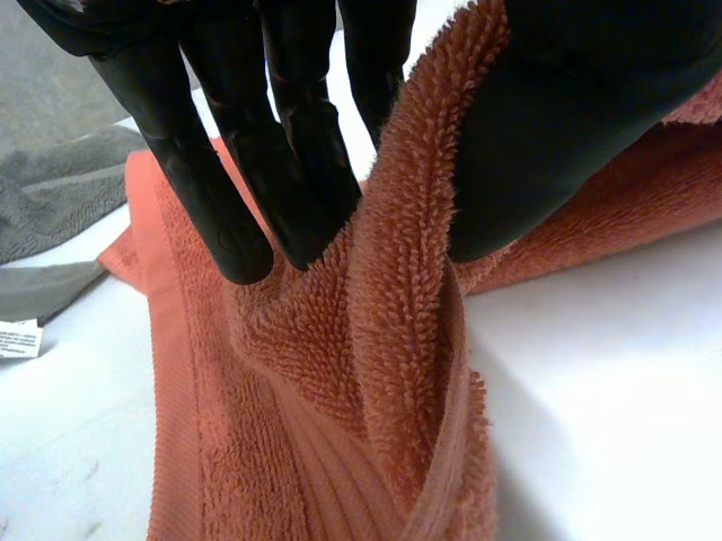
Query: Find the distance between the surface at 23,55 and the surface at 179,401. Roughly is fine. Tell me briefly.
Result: The surface at 23,55 and the surface at 179,401 are 60 cm apart.
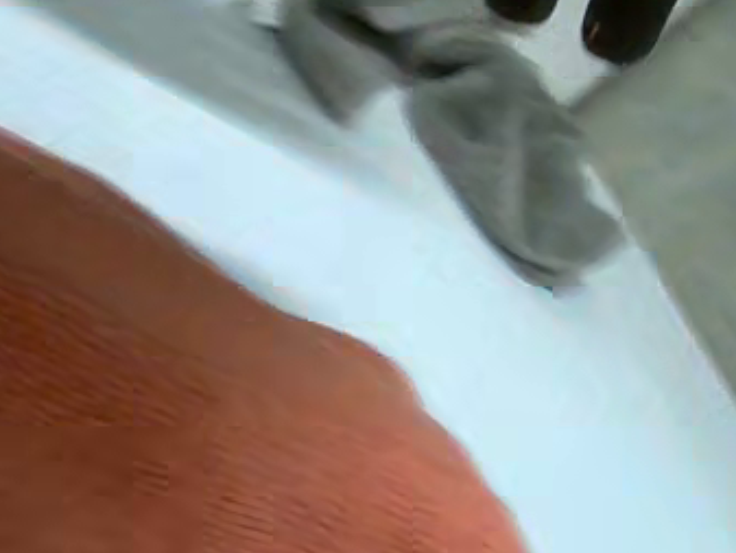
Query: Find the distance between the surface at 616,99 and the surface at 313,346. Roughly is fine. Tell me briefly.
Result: The surface at 616,99 and the surface at 313,346 are 67 cm apart.
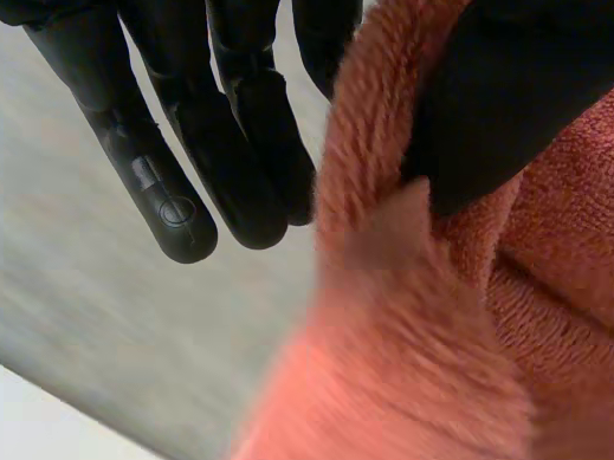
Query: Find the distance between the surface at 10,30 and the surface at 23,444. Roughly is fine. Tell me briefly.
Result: The surface at 10,30 and the surface at 23,444 are 45 cm apart.
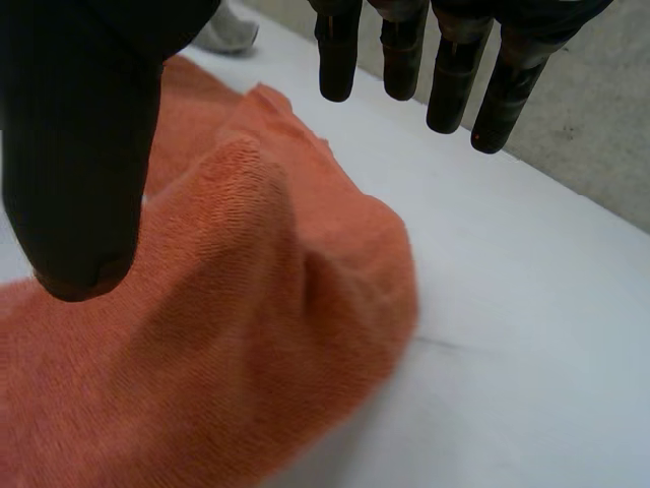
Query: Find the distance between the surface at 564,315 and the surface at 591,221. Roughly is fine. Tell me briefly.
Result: The surface at 564,315 and the surface at 591,221 are 28 cm apart.
